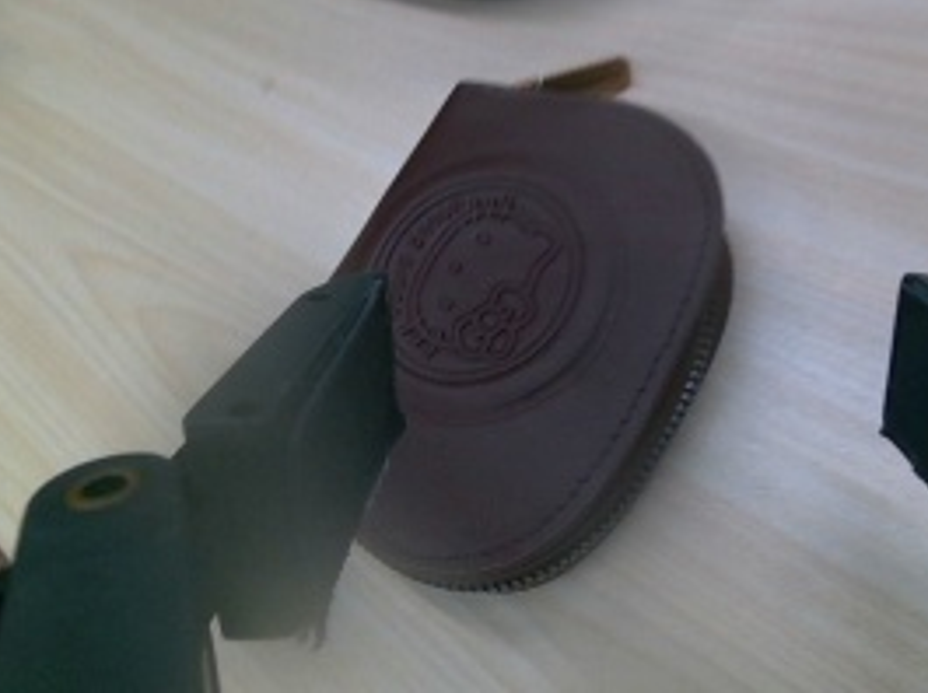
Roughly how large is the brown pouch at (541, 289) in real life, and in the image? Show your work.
Physical size ~ 10.6 cm
Edges: (385, 558), (644, 113)
Size in the image = sqrt((644 - 385)**2 + (558 - 113)**2) = 515 px
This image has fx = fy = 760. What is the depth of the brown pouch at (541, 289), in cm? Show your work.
Distance = focal length * physical size / size in the image = 760 * 10.6 / 515 = 15.6 cm
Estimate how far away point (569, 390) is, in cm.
14.6
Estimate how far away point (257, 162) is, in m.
0.24
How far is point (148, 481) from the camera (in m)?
0.06
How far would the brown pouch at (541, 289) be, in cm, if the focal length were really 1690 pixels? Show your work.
Distance = focal length * physical size / size in the image = 1690 * 10.6 / 515 = 34.8 cm
